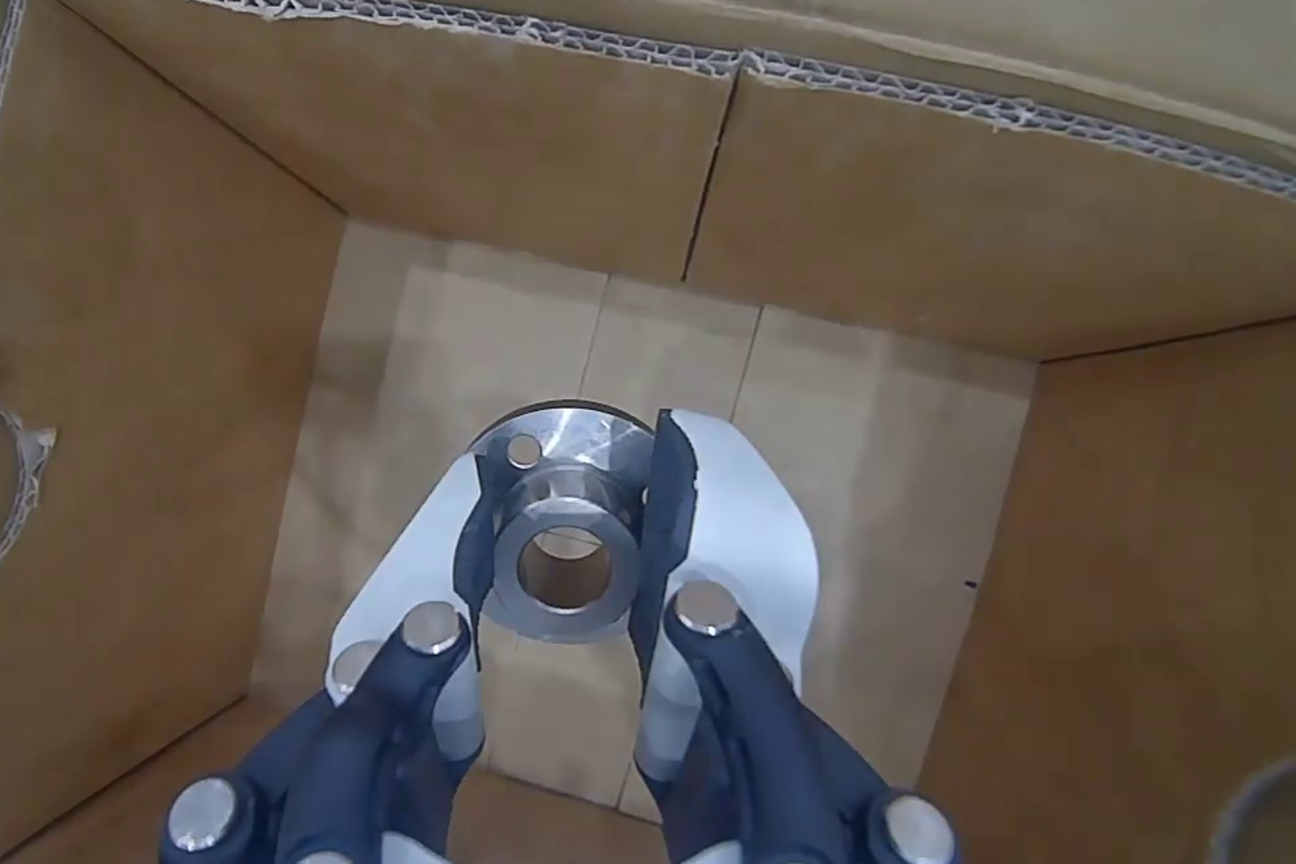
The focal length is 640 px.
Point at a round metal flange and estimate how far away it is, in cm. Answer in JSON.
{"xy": [566, 466], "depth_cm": 12.6}
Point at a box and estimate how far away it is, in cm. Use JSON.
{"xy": [1000, 158], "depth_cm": 10.8}
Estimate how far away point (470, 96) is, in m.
0.136
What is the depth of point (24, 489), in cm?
15.5
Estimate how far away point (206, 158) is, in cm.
18.4
